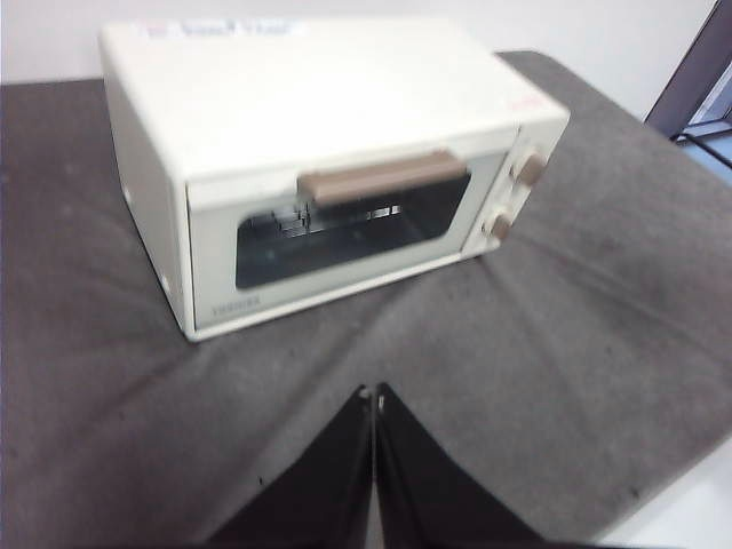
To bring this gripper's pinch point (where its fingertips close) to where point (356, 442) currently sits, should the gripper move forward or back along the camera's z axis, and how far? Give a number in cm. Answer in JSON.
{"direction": "back", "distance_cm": 3.2}

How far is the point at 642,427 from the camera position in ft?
1.674

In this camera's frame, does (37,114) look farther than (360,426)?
Yes

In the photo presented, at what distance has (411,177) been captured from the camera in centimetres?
38.8

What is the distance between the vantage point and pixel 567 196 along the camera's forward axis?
76.2 centimetres

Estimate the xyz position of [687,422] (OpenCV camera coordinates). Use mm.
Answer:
(316, 149, 527)

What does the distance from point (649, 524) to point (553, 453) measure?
0.093 meters

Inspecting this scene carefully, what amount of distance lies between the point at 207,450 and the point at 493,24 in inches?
37.86

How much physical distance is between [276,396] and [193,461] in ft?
0.267

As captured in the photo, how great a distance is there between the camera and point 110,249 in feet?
1.671

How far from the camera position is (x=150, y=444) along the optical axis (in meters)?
0.394

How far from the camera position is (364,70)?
1.464ft

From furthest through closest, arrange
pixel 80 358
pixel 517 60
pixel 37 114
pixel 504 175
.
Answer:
1. pixel 517 60
2. pixel 37 114
3. pixel 504 175
4. pixel 80 358

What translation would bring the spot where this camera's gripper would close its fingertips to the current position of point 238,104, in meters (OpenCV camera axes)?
(-0.099, -0.152, 0.251)

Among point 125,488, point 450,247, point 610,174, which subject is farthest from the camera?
point 610,174

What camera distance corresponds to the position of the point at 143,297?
0.480 metres

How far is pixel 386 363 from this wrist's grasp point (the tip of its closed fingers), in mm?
373

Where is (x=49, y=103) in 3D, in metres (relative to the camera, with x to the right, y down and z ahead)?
(-0.401, -0.212, 0.644)

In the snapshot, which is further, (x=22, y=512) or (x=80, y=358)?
(x=80, y=358)

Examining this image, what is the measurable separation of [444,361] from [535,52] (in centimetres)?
88.1

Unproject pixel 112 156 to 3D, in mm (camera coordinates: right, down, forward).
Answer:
(-303, -138, 603)

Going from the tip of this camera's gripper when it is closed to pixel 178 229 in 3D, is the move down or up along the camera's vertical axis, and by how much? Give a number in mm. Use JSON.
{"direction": "up", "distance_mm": 60}

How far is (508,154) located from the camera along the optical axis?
0.476 metres

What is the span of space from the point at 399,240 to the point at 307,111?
0.188 meters

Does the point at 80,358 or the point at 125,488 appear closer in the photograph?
the point at 125,488

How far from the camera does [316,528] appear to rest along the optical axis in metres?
0.068

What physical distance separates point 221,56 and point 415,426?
1.299 ft
